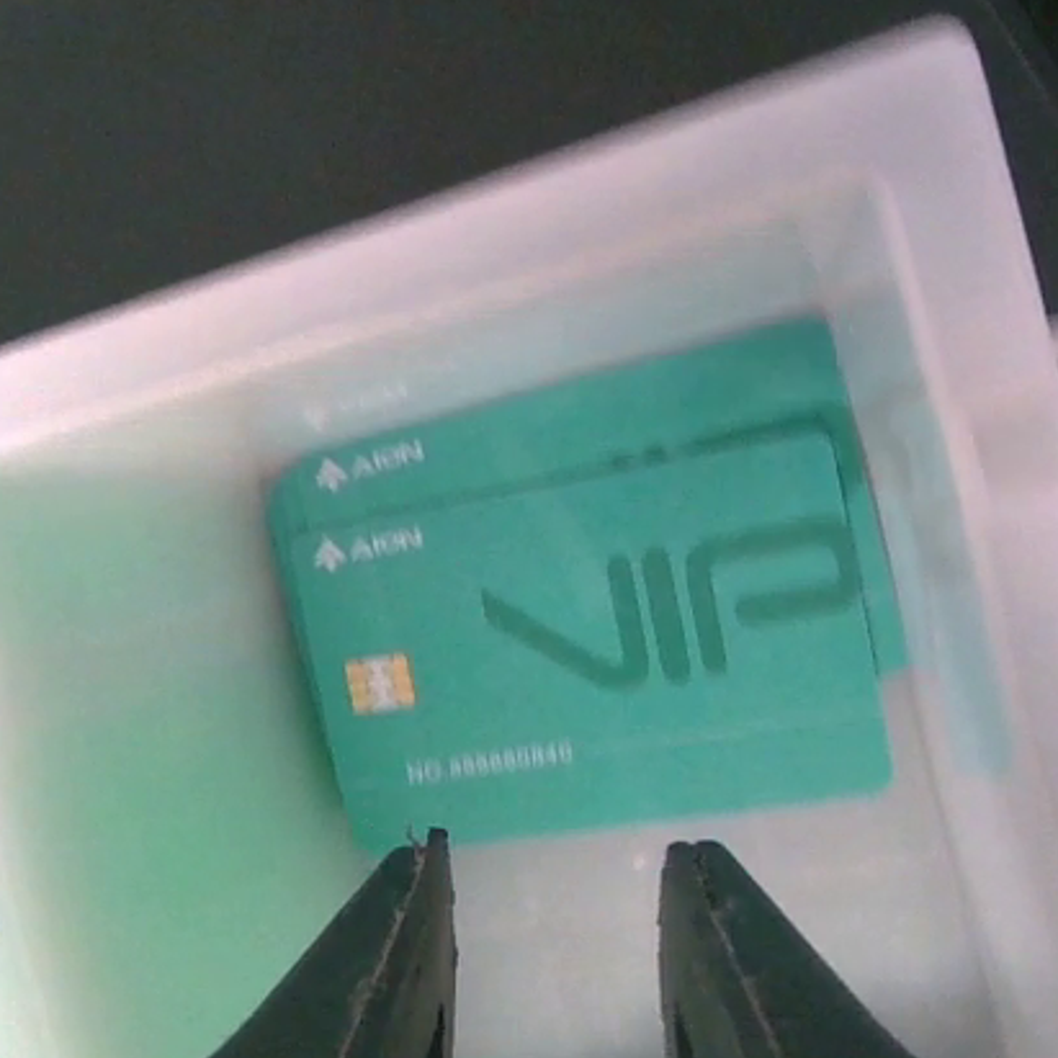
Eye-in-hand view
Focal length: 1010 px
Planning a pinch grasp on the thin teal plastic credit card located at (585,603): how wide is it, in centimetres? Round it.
Looks like 9 cm.
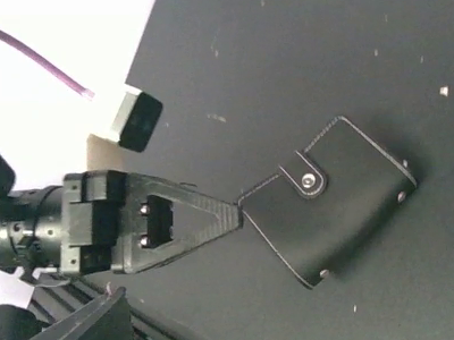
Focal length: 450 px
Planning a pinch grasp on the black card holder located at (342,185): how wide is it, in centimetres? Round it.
Looks like 10 cm.
